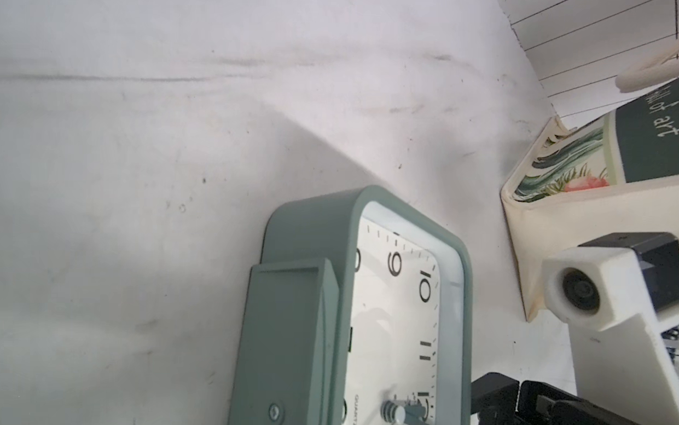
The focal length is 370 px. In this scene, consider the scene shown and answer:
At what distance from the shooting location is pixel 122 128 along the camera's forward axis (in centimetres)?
10.0

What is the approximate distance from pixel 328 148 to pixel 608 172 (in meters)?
0.29

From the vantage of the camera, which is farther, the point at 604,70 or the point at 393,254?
the point at 604,70

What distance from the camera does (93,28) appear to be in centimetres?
9.7

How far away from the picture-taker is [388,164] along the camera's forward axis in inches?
8.43

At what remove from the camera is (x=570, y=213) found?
34.8cm

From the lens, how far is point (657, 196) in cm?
31.9

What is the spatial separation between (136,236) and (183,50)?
5.9 centimetres

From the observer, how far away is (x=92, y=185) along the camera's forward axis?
9.1 cm

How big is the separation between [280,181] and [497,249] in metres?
0.27

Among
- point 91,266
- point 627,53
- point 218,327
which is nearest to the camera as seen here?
point 91,266

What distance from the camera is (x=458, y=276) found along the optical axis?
0.594ft

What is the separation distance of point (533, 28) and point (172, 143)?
516 millimetres

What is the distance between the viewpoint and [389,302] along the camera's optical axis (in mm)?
149

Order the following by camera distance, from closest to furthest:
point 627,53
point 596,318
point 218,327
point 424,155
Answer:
point 218,327 < point 596,318 < point 424,155 < point 627,53

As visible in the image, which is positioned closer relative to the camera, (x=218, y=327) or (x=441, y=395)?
(x=218, y=327)

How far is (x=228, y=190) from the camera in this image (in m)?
0.13

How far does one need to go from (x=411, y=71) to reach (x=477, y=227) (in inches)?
5.30

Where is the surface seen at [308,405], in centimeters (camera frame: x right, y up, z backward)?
(-0.8, -4.8, -9.4)

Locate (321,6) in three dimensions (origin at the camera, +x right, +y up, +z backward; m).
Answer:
(-0.009, 0.089, -0.182)

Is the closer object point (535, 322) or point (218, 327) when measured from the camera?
point (218, 327)

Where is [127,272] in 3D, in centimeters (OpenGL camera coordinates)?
(-5.9, -1.6, -9.6)

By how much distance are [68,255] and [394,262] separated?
114 millimetres
